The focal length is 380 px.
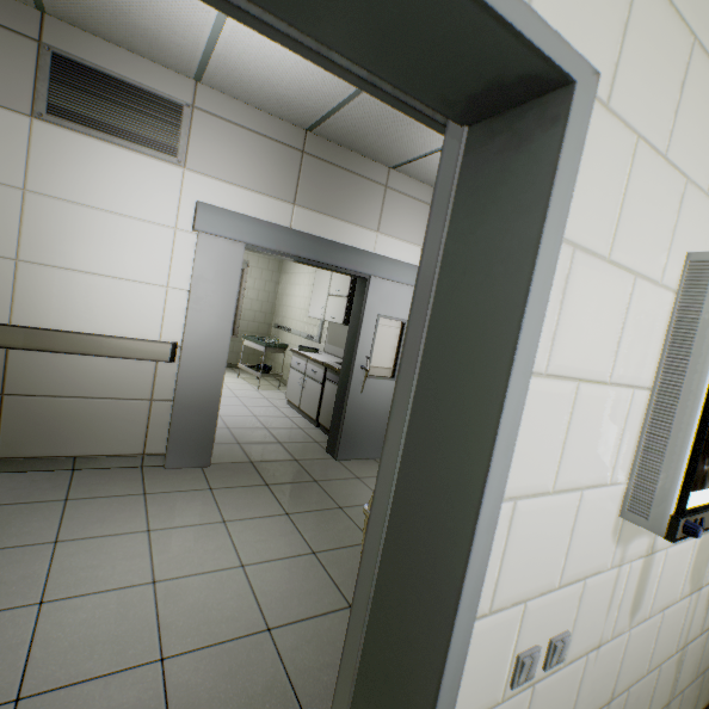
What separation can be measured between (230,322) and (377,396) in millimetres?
1920

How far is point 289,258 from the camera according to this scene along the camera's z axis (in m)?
3.70

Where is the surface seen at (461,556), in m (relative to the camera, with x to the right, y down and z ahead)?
(0.20, 0.38, 0.72)

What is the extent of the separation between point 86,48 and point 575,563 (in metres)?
4.05

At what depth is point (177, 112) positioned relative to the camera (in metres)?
3.01

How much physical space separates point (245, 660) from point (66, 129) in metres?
3.56

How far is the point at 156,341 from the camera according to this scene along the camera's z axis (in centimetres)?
321

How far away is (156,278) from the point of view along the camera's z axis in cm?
317

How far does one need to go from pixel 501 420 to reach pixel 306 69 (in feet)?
9.67

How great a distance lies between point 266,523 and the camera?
9.49 ft

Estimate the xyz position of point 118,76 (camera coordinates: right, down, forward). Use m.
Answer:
(-1.77, -2.08, 2.78)

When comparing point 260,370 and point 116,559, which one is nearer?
point 116,559

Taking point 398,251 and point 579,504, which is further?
point 398,251

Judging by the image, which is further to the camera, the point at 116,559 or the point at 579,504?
the point at 116,559

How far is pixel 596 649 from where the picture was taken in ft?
3.67

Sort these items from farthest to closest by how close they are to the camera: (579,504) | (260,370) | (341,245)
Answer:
1. (260,370)
2. (341,245)
3. (579,504)

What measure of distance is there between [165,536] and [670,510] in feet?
8.80

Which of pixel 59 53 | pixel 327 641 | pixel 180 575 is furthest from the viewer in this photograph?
pixel 59 53

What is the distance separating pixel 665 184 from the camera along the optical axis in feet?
2.81

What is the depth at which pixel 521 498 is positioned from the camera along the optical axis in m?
0.78

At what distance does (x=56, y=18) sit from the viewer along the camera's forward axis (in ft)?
8.29

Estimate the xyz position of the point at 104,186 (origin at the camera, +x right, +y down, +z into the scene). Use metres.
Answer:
(-1.93, -1.29, 2.86)

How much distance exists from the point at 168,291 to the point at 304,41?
297cm
